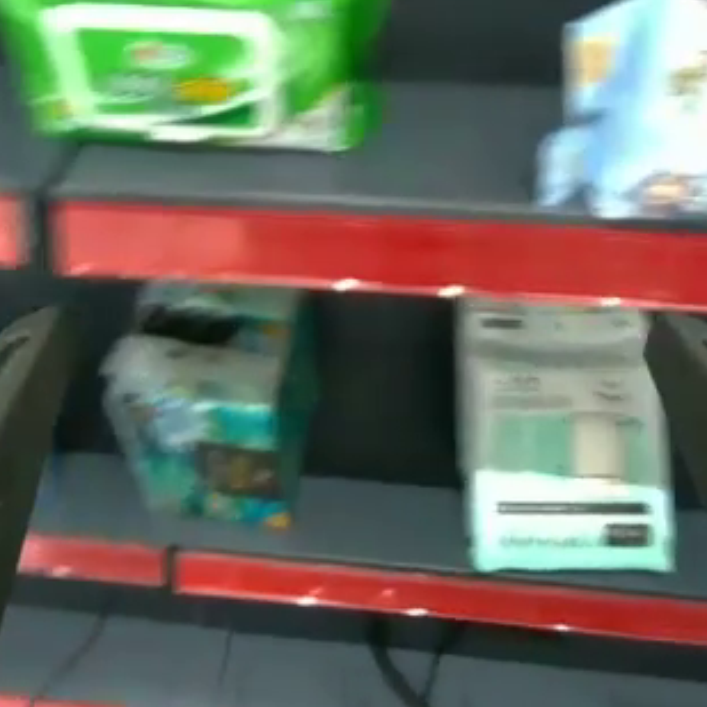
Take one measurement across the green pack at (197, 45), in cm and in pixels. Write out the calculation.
True size ≈ 18.7 cm
Endpoints: (8, 45), (367, 45)
Size in the image = 367 - 8 = 359 px
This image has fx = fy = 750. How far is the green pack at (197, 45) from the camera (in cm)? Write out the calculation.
Distance = focal length · true size / size in the image = 750 · 18.7 / 359 = 39.1 cm
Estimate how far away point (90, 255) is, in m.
0.407
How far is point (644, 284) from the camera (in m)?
0.384
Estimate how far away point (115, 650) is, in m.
0.948
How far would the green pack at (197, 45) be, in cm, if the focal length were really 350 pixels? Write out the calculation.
Distance = focal length · true size / size in the image = 350 · 18.7 / 359 = 18.2 cm
